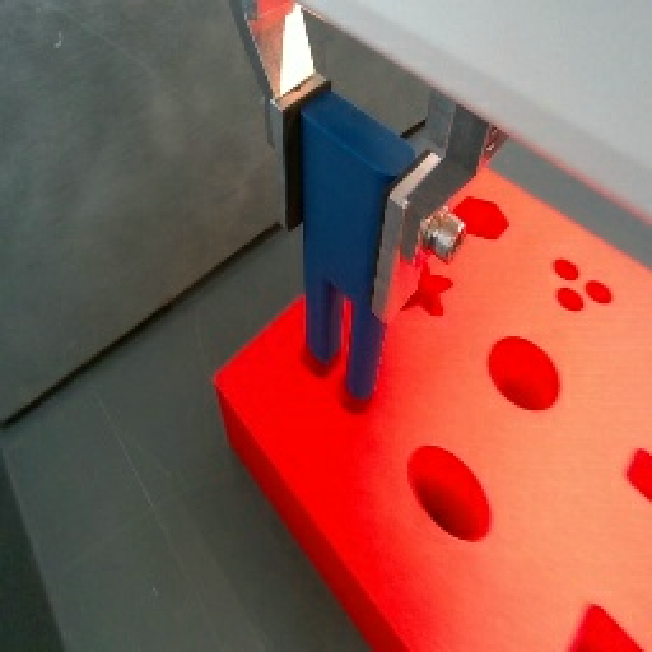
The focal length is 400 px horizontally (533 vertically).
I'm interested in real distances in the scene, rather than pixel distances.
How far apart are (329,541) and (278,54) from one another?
5.39 inches

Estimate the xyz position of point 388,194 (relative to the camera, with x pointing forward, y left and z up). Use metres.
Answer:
(0.116, -0.020, 0.029)

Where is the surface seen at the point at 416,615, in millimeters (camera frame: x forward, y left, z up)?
(150, -37, -81)

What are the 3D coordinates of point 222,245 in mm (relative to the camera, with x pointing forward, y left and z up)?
(305, 73, 48)

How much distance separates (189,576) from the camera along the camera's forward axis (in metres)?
0.20

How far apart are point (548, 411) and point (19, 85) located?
327 mm

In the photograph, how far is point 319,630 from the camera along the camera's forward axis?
18.9 centimetres

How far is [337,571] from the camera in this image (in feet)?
0.56

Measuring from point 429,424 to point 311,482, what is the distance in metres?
0.06

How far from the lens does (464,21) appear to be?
0.226 ft

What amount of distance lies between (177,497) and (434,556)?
0.14 metres

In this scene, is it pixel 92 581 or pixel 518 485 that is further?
pixel 92 581

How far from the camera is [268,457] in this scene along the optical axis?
18.2 cm

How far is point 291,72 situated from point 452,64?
7.1 cm

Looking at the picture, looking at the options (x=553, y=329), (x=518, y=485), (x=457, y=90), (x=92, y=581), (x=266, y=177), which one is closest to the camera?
(x=457, y=90)

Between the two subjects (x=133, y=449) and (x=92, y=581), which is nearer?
(x=92, y=581)

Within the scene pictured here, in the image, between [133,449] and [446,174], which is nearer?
[446,174]

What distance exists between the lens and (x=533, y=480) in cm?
17.6

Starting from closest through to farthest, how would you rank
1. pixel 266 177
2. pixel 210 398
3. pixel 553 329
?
1. pixel 553 329
2. pixel 210 398
3. pixel 266 177

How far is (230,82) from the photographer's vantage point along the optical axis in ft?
1.00

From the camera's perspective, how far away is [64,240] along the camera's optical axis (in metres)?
0.25

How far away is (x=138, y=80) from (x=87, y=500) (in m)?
0.20

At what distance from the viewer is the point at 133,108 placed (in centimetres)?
26.8
